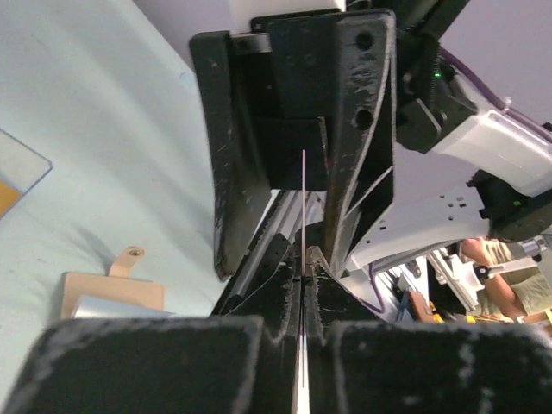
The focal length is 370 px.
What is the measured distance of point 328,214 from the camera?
16.5 centimetres

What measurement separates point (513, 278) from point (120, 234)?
150.1 cm

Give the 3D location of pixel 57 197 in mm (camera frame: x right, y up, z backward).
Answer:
(-234, 10, -419)

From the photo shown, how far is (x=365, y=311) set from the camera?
82 millimetres

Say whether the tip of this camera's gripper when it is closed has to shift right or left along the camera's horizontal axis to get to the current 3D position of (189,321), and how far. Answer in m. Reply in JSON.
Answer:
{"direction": "left", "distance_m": 0.020}

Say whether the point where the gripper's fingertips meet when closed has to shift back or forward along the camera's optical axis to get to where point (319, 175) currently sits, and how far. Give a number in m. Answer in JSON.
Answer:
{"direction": "forward", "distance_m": 0.073}

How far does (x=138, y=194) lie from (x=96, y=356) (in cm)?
49.2

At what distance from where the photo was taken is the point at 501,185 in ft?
1.39

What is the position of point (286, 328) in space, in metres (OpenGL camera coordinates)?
(0.002, -0.023, -0.071)

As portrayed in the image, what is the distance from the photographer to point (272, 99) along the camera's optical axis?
202 mm

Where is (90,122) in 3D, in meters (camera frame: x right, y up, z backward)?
(-0.236, 0.109, -0.497)

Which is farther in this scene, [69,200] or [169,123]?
[169,123]

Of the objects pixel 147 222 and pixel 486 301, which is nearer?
pixel 147 222

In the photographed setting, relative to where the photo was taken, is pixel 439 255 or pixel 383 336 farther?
pixel 439 255

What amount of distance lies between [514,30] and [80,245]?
0.71 meters

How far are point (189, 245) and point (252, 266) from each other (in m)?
0.12

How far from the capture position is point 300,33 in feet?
0.57

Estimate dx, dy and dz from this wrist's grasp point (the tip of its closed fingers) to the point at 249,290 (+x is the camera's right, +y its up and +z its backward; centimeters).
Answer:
(-5.0, -10.6, -41.5)

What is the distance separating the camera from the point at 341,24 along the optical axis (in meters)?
0.16

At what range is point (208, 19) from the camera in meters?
0.70

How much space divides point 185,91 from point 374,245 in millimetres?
430

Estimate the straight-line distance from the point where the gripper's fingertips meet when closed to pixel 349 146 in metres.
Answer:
0.05

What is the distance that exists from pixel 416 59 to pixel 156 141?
42.0 cm

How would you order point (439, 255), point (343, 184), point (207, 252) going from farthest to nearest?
point (439, 255), point (207, 252), point (343, 184)

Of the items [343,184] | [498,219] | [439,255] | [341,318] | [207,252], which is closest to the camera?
[341,318]

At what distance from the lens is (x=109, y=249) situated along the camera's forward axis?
0.44 meters

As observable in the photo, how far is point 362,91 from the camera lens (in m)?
0.16
